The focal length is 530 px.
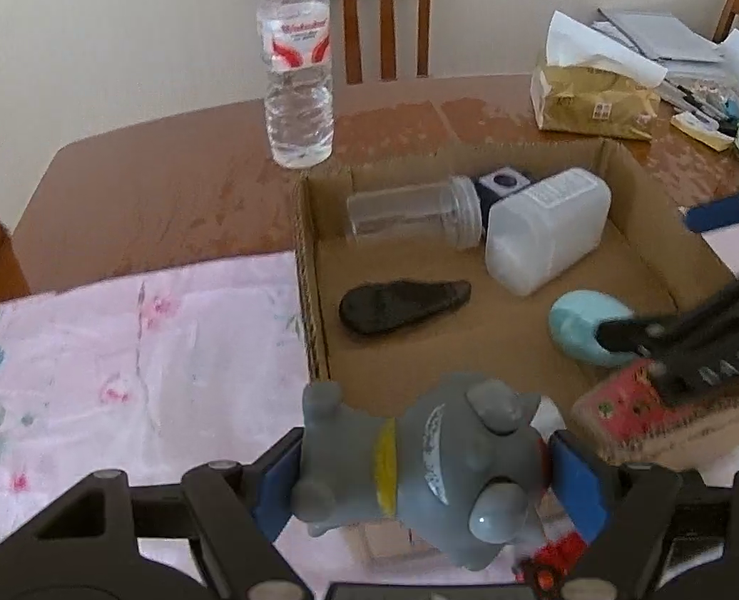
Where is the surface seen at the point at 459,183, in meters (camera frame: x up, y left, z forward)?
(0.081, -0.061, 0.357)

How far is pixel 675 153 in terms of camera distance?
501 millimetres

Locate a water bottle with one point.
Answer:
[295, 47]

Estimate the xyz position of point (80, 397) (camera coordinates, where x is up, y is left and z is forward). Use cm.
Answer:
(-6.6, 20.3, 32.7)

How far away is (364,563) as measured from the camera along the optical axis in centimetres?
24.2

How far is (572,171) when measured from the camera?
34.3 cm

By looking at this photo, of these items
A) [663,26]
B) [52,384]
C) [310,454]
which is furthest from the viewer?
[663,26]

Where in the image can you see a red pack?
(631, 404)

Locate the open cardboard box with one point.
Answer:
[311, 261]

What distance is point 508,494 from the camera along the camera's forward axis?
0.11 metres

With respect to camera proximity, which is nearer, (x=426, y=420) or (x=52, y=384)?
(x=426, y=420)

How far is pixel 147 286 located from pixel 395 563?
27.7cm

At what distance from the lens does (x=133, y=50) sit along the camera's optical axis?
106.8cm

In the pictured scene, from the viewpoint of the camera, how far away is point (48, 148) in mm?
1183

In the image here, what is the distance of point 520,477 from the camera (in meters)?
0.12

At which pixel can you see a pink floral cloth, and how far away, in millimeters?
(118, 348), 355 millimeters

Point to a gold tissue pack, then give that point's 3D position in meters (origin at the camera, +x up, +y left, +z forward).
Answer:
(595, 101), at (0.210, -0.230, 0.491)

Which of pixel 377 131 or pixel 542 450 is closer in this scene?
pixel 542 450

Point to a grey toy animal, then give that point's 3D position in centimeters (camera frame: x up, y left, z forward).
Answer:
(439,467), at (-3.9, -1.6, 11.8)

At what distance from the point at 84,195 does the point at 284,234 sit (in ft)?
0.83

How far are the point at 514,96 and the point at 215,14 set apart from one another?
2.690ft

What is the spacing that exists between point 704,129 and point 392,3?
31.62 inches

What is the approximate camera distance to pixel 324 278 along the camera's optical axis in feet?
1.23
